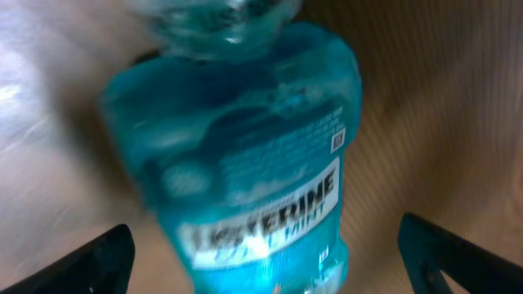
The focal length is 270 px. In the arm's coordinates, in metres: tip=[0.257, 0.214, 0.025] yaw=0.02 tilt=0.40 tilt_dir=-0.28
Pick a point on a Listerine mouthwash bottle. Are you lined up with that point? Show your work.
Listerine mouthwash bottle: at (246, 139)
Spot straight below the gripper: (256, 238)
Gap right in the image ≈ -0.001 m
Gap up in the image ≈ 0.040 m
Image right, in the arm's axes = (cos(yaw), sin(yaw)) = (cos(0.02), sin(0.02)) = (1.000, 0.020)
Image up, in the arm's axes = (-sin(yaw), cos(yaw)) = (-0.020, 1.000)
Move = gap right × image right + gap up × image up = -0.001 × (1.000, 0.020) + 0.040 × (-0.020, 1.000) = (-0.002, 0.040) m
Target = tip + move = (0.257, 0.214) + (-0.002, 0.040) = (0.255, 0.254) m
Distance to move = √((-0.002)² + 0.040²) = 0.040 m
Lined up (within 0.02 m)? 0.040 ≥ 0.02, so no
